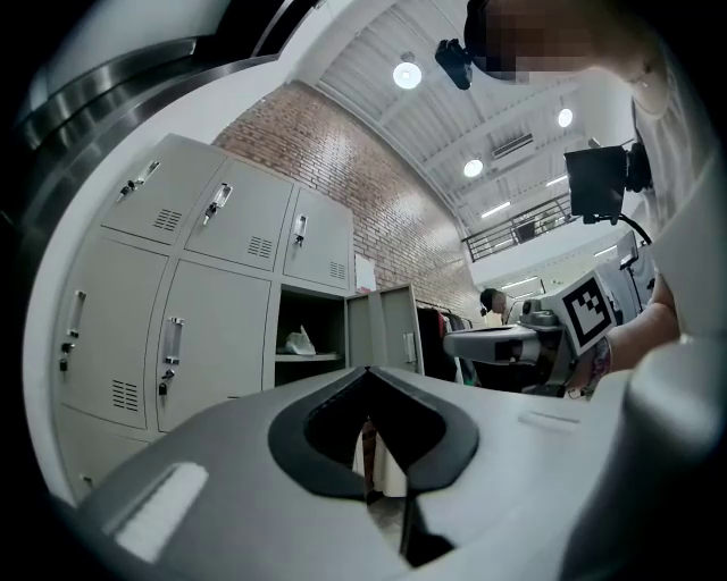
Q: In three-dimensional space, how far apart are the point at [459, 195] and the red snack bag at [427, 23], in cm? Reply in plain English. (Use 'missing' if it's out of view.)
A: missing
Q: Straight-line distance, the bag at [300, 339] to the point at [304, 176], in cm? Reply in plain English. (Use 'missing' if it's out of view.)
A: Straight-line distance, the bag at [300, 339] to the point at [304, 176]: 130 centimetres.
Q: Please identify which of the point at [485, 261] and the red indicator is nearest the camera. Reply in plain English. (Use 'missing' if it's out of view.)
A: missing
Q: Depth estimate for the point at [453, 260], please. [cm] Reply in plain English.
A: The point at [453, 260] appears at a camera distance of 335 centimetres.
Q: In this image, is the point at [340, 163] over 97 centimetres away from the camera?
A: Yes
